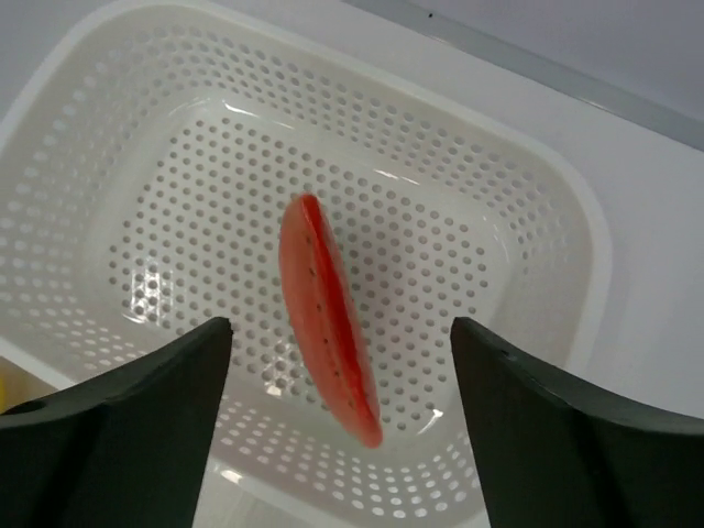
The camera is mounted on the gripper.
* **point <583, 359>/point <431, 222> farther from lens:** Point <431, 222>
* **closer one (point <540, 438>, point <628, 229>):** Point <540, 438>
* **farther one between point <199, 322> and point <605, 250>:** Point <199, 322>
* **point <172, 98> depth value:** 32.6 cm
